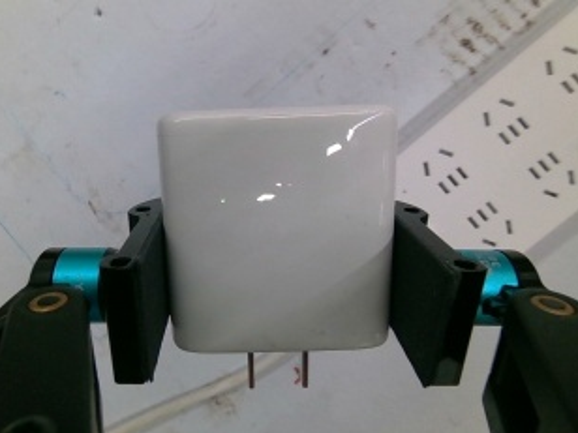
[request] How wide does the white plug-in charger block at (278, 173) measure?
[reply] Approx. 50 mm.
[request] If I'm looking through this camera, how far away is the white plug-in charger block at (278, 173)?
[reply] Approx. 85 mm.
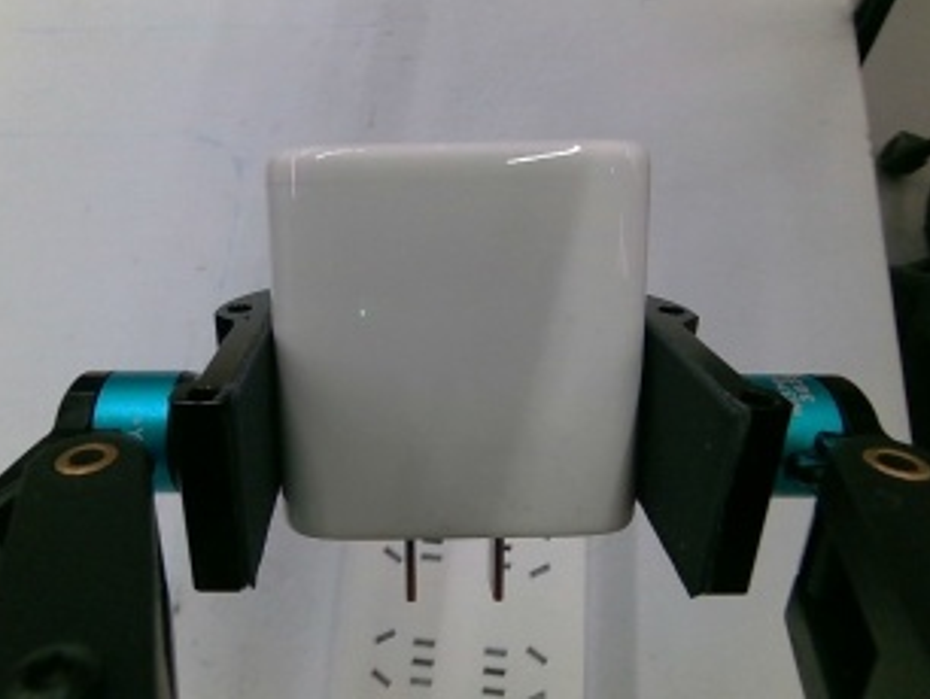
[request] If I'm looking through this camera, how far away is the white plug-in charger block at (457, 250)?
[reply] Approx. 84 mm.
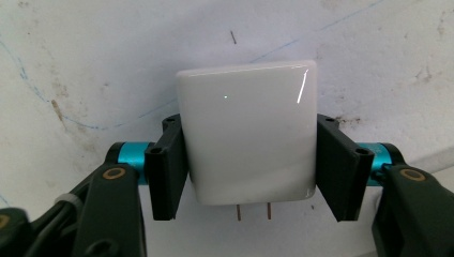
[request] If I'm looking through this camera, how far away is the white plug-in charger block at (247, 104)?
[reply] Approx. 71 mm.
